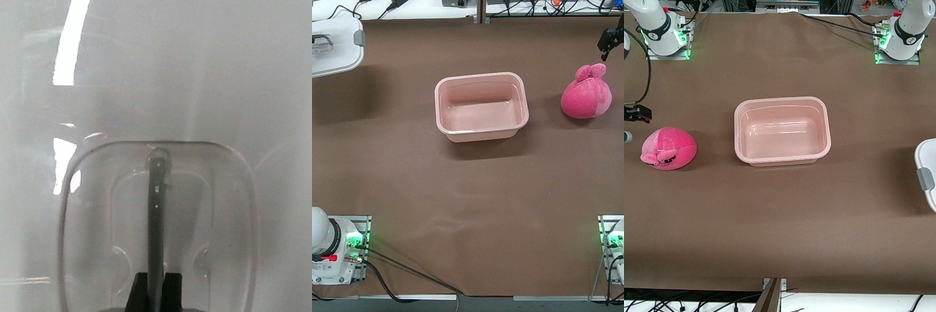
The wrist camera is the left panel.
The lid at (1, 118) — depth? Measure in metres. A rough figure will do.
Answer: 0.20 m.
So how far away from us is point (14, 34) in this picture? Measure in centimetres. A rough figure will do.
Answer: 20 cm.
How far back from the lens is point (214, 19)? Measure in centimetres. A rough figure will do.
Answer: 20 cm.
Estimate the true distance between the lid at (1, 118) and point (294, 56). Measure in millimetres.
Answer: 172 mm.
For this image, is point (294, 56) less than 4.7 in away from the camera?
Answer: No.
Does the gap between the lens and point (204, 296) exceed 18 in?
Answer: No.
